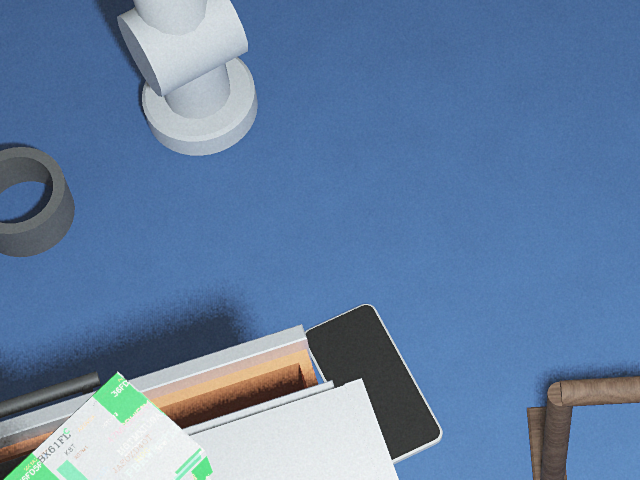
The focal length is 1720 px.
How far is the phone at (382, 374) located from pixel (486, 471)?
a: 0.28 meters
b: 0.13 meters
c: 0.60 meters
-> b
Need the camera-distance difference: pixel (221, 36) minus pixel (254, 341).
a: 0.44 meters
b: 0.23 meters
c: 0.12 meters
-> a
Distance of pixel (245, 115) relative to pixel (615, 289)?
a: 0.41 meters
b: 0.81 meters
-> a
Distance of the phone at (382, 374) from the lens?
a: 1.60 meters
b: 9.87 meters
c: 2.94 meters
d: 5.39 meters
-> a
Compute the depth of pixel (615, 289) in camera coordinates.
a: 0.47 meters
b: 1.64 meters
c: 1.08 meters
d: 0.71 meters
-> b
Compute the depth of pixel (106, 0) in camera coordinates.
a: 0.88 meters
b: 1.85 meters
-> b
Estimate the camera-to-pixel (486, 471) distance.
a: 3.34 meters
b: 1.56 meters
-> b
